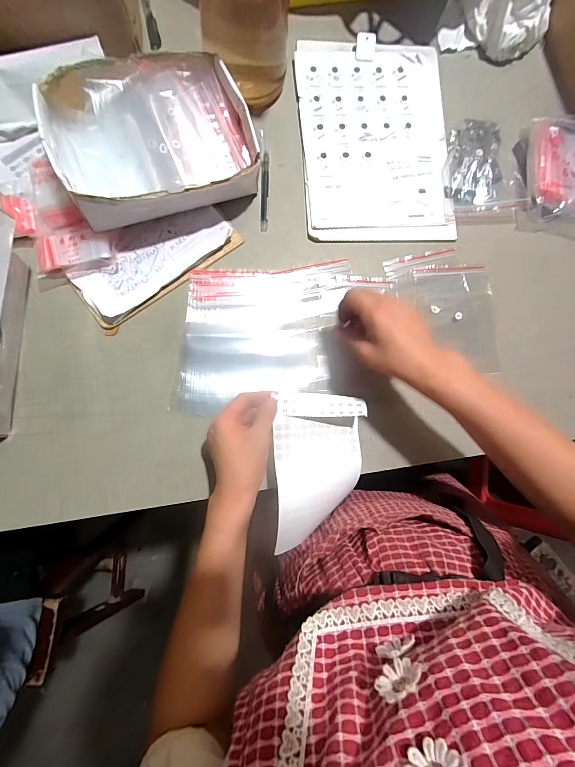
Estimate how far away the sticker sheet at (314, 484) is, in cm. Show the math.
Edge pixels: (288, 392), (287, 552)
True size ≈ 20.3 cm
Size in pixels = sqrt((288 - 287)^2 + (552 - 392)^2) = 160 px
Focal length ≈ 330 px
Distance = focal length * true size / size in pixels = 330 * 20.3 / 160 = 41.9 cm
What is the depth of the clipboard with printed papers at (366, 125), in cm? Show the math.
Edge pixels: (372, 33), (372, 241)
True size ≈ 31.7 cm
Size in pixels = 241 - 33 = 208 px
Distance = focal length * true size / size in pixels = 330 * 31.7 / 208 = 50.3 cm
